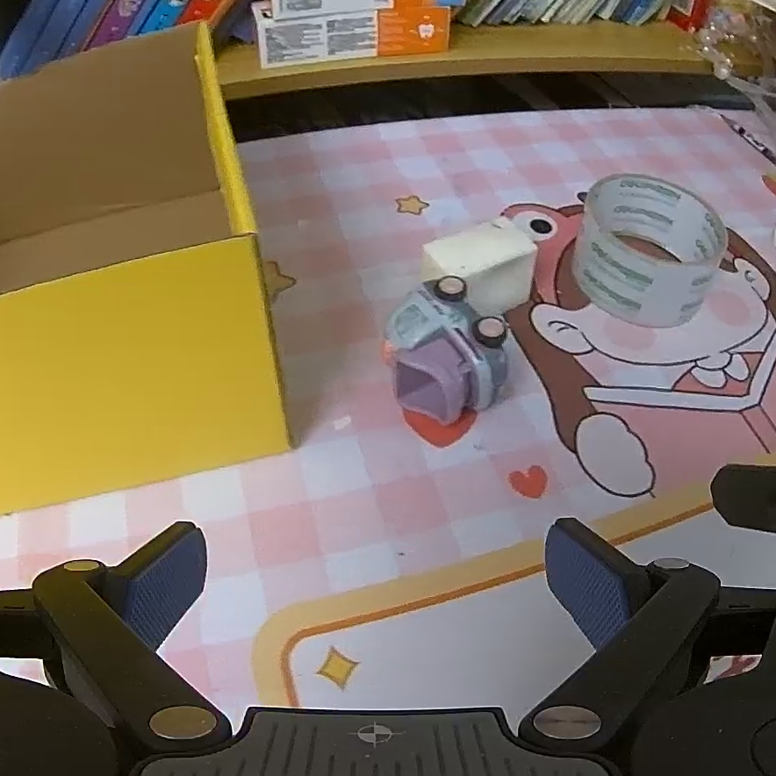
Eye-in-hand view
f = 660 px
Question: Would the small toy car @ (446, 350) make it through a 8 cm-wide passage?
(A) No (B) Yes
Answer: B

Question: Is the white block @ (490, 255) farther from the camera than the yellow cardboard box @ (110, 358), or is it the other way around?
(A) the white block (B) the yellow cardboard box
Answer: A

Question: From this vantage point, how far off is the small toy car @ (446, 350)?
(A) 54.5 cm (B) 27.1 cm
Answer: B

